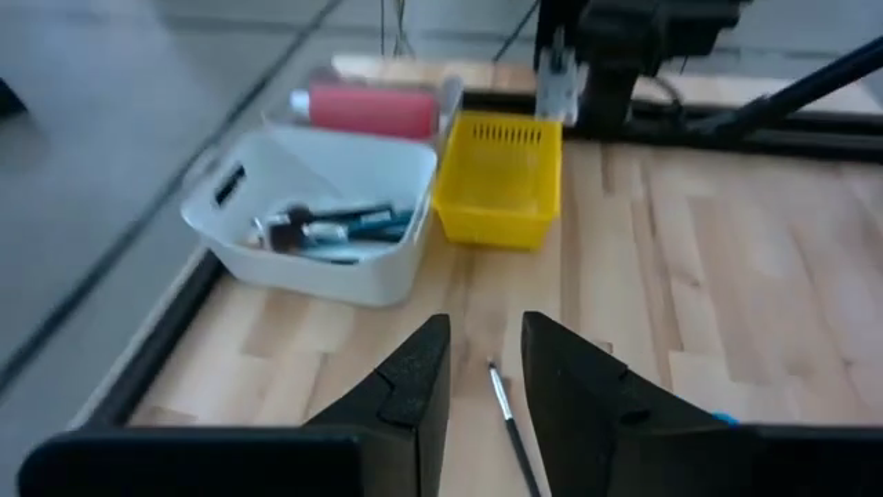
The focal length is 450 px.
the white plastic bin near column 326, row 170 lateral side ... left
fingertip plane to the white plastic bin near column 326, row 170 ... 14.8 in
